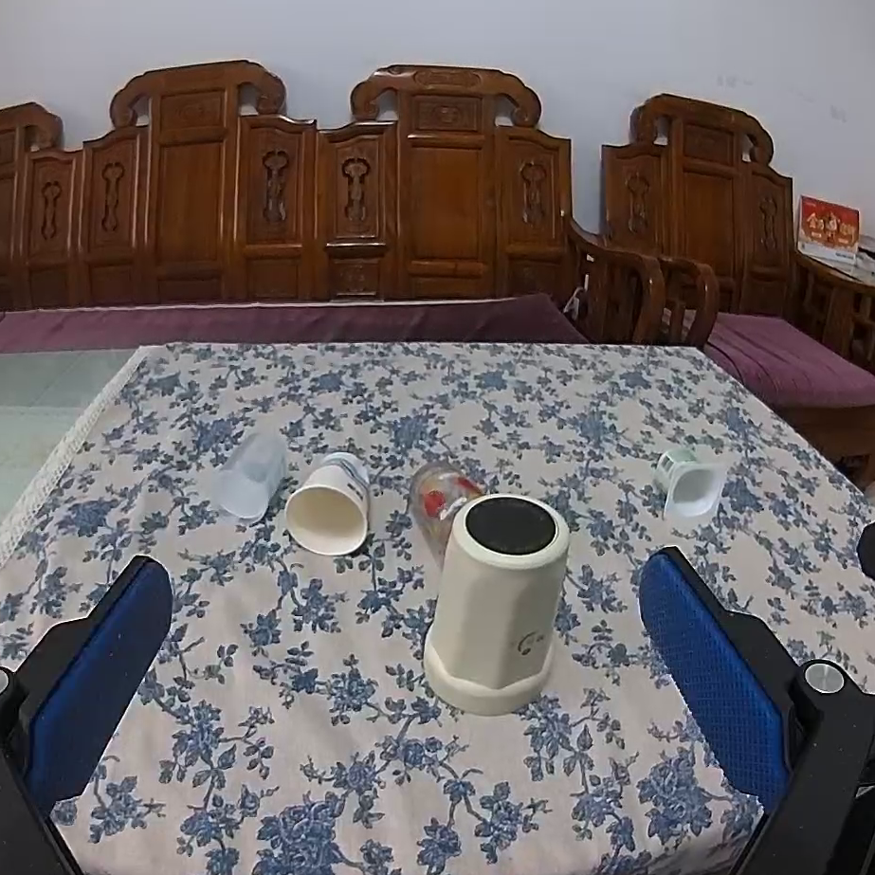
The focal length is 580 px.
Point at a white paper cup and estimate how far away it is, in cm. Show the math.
Location: (326, 512)
Edge pixels: (288, 502), (369, 505)
Size in pixels = √((369 - 288)² + (505 - 502)²) = 81 px
True size ≈ 6.9 cm
Depth = focal length × true size / size in pixels = 580 × 6.9 / 81 = 49.4 cm
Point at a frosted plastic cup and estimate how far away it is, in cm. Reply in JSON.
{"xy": [690, 483], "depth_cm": 53.0}
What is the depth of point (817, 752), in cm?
5.2
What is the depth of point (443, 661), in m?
0.351
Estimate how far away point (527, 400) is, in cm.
77.7
